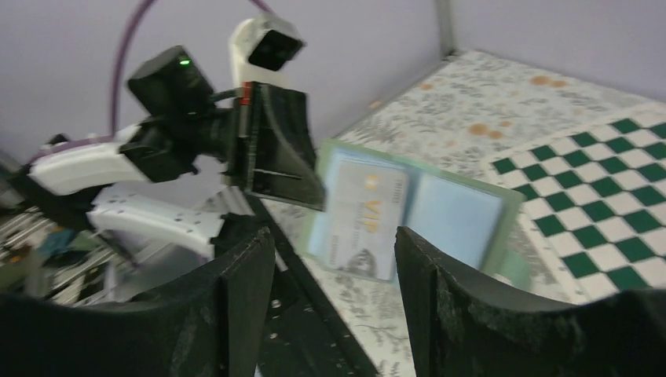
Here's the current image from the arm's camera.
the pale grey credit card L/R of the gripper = Right.
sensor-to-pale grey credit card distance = 26.1 centimetres.
